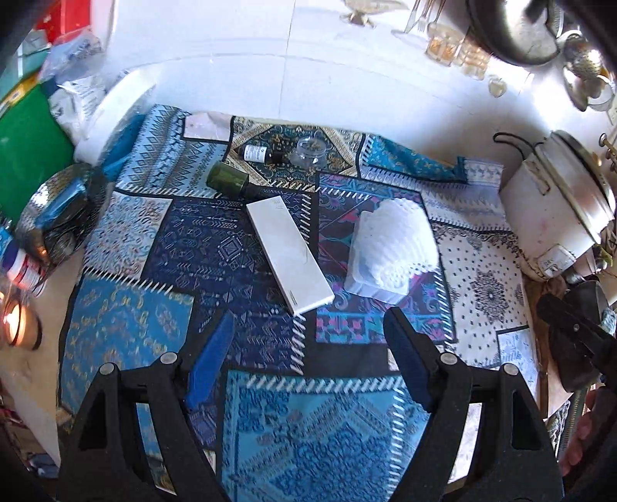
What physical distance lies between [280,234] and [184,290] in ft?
0.429

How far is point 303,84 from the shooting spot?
318 mm

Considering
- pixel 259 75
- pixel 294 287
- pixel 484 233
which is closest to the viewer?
pixel 294 287

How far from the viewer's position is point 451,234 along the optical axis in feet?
1.177

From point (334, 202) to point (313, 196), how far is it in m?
0.032

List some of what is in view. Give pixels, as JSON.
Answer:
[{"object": "white foam net", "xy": [401, 239]}]

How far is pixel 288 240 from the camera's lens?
277 mm

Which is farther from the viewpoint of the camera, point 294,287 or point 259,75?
point 259,75

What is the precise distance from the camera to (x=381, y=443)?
182 millimetres

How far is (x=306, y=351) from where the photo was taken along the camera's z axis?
0.750ft

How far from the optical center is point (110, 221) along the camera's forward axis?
0.262 meters

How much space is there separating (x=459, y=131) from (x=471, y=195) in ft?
0.419

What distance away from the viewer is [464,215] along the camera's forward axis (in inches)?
15.60

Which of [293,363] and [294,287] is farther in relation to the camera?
[294,287]

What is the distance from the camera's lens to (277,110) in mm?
359

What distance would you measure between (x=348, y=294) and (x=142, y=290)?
245 millimetres

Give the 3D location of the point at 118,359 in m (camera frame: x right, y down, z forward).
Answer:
(-0.211, 0.122, 0.178)

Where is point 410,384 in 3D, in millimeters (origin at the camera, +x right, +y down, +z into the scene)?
(37, 50, 72)
